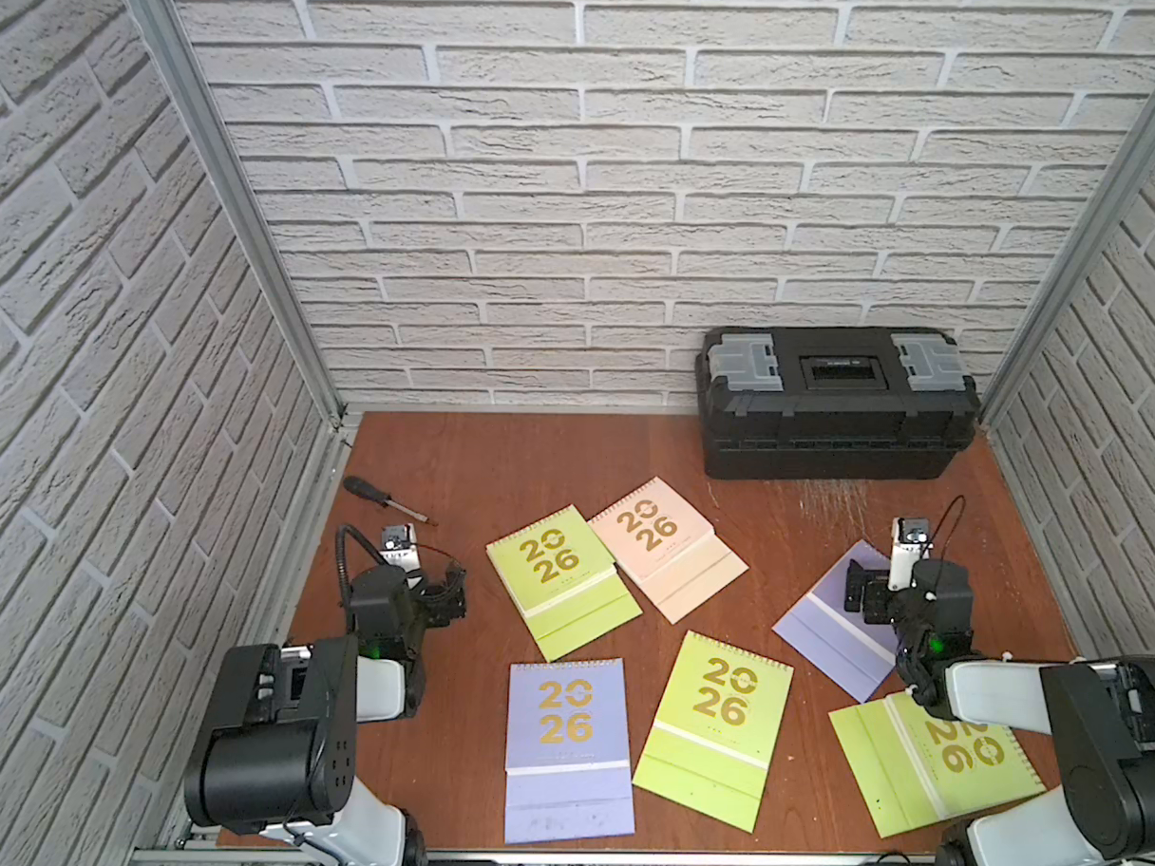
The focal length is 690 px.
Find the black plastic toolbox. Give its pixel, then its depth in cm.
(775, 402), 101.4 cm
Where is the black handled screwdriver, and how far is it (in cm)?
(360, 488), 110.9 cm
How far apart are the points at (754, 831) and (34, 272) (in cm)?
93.1
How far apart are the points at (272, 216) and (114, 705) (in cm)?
67.0
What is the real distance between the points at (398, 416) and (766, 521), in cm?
67.1
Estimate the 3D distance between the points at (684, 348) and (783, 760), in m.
0.665
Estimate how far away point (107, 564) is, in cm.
72.8
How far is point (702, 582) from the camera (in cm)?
101.6
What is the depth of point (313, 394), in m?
1.215
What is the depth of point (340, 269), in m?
1.060
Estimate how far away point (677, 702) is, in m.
0.888
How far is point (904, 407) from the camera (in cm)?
101.1
